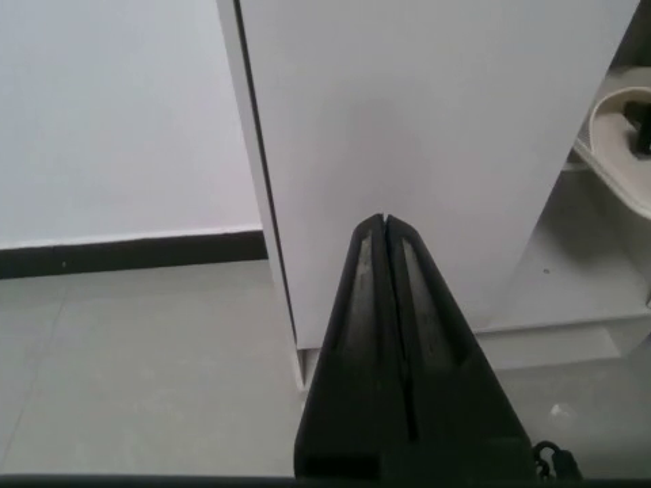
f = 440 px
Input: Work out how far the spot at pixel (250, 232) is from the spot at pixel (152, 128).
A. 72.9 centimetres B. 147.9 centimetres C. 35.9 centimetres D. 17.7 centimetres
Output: D
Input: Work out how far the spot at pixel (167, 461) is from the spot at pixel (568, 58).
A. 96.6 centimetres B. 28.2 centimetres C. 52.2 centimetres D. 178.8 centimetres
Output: C
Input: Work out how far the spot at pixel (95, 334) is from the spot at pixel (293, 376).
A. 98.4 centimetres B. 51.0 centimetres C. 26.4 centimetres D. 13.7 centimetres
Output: C
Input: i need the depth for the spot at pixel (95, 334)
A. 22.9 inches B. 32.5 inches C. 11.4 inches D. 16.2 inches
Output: A
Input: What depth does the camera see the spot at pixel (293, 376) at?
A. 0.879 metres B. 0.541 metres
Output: B
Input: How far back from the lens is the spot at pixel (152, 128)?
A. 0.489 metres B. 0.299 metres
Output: A
